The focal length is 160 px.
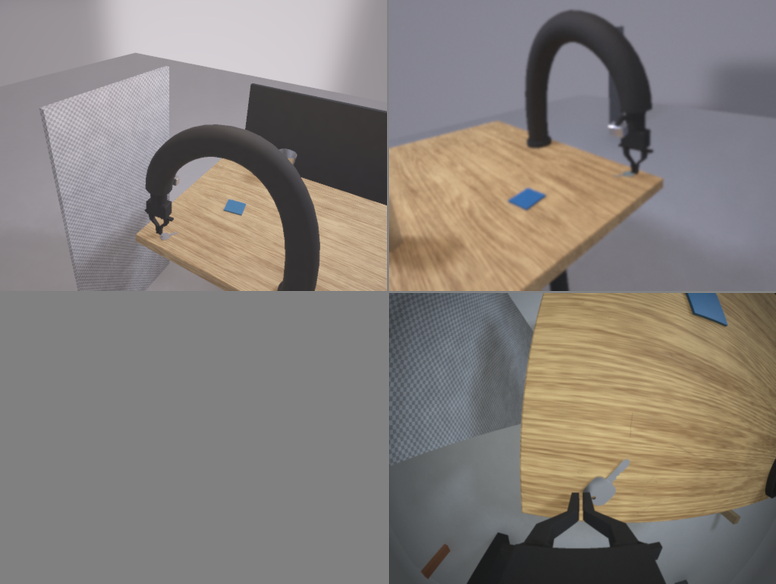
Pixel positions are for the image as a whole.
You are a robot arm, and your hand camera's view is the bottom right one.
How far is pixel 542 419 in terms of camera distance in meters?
0.14

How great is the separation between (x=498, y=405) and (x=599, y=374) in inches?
25.90

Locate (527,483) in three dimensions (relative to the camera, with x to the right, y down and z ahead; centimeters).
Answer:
(-5.3, 4.4, 14.7)

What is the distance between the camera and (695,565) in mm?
1380

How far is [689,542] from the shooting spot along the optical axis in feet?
4.17

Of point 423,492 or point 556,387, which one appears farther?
point 423,492

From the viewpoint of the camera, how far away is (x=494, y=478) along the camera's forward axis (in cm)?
111.0

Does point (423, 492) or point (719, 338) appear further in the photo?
point (423, 492)

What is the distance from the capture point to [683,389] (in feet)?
0.43

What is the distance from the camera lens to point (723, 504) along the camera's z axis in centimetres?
15.7

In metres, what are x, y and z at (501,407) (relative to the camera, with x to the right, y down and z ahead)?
(-0.377, -0.144, 0.677)

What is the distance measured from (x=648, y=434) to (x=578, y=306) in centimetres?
13.8

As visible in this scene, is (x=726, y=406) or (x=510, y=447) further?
(x=510, y=447)

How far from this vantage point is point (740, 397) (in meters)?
0.13

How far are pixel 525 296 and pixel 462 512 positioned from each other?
79.24 inches

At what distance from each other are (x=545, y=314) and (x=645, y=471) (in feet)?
0.58

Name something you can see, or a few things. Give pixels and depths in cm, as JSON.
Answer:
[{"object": "key", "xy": [605, 484], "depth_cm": 14.4}, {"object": "tile", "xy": [705, 308], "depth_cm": 10.8}]

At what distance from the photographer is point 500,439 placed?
1056 mm
